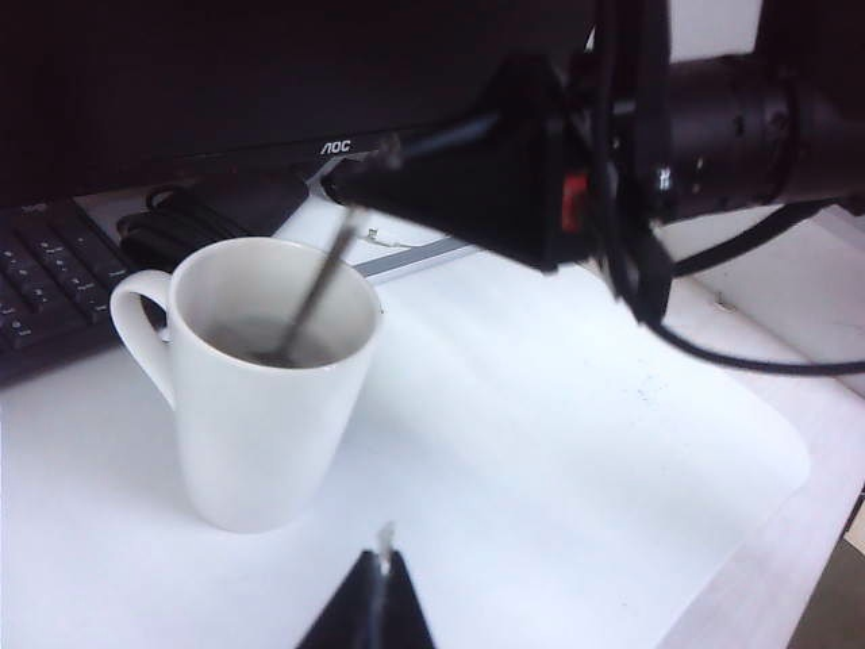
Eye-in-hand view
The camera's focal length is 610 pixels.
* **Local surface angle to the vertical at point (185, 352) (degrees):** 3 deg
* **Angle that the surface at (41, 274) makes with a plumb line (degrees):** 89 deg
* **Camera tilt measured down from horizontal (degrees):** 39 deg
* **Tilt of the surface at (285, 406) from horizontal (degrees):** 87 deg
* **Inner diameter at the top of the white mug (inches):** 3.0 in
